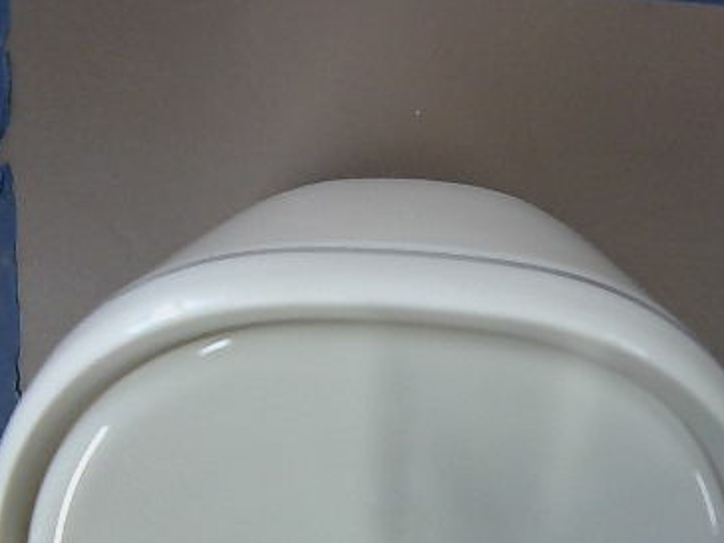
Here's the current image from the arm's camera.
Q1. Does point x=102, y=530 lie farther from the camera than point x=313, y=205?
A1. no

Q2. How much farther than point x=380, y=518 is point x=717, y=263 from the camera? A rough figure will do.
A2. 12 centimetres

Q3. How far does point x=380, y=518 sit from point x=313, y=205? A rough figure will do.
A3. 10 centimetres

Q4. Estimate the camera's range to point x=538, y=542. A rough figure will do.
A4. 14 centimetres

